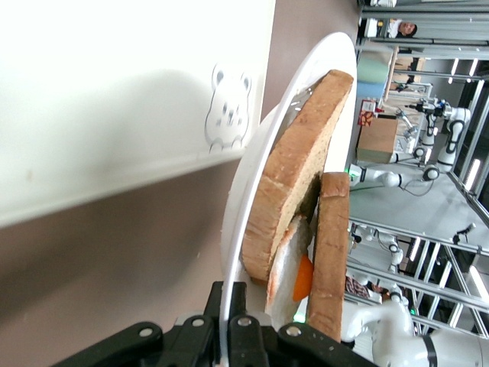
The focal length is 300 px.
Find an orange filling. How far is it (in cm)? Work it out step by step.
Location: (302, 286)
Edges: (299, 301), (309, 260)
Apparent span = √((309 − 299)² + (301 − 260)²) = 42 px
Real span ≈ 2.5 cm
Distance = focal length × real span / apparent span = 300 × 2.5 / 42 = 17.9 cm
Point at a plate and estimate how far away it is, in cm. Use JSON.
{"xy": [333, 53], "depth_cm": 17.7}
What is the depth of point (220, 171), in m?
0.37
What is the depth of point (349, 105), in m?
0.24
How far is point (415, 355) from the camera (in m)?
0.74
